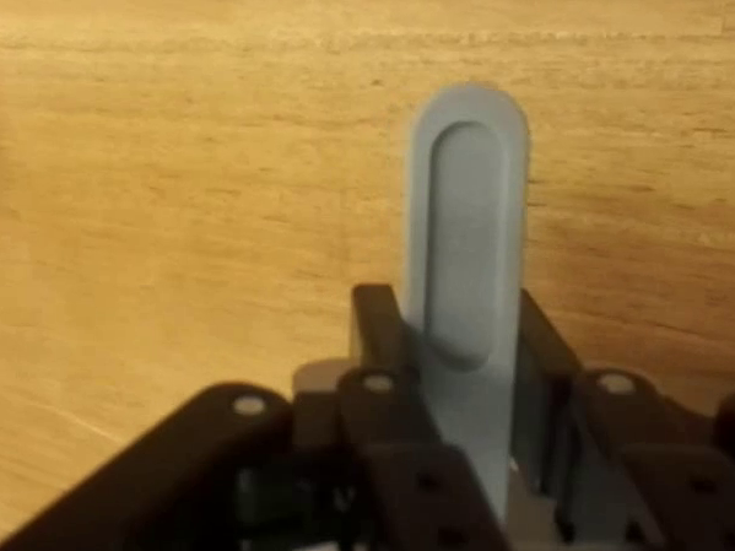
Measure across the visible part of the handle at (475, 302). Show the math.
Real span: about 1.9 cm
Endpoints: (404, 299), (520, 304)
Span in the image = sqrt((520 - 404)^2 + (304 - 299)^2) = 116 px
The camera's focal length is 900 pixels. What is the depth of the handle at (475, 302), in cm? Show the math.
Distance from the camera = focal length * real span / span in the image = 900 * 1.9 / 116 = 14.7 cm
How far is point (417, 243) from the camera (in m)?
0.145
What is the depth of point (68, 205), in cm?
33.4
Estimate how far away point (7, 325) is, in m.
0.373
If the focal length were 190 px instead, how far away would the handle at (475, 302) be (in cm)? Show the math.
Distance from the camera = focal length * real span / span in the image = 190 * 1.9 / 116 = 3.1 cm
